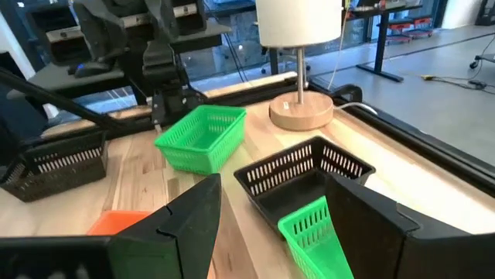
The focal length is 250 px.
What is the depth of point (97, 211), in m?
0.38
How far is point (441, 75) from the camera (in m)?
2.76
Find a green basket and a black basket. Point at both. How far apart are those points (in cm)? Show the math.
Green basket: at (189, 151), depth ≈ 39.9 cm
Black basket: at (282, 180), depth ≈ 39.1 cm
Gap across the image ≈ 15.3 cm
Depth gap = 39.9 - 39.1 = 0.8 cm
Distance = sqrt(gap across the image^2 + depth gap^2) = sqrt(15.3^2 + 0.8^2) = 15.3 cm
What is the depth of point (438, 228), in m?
0.06
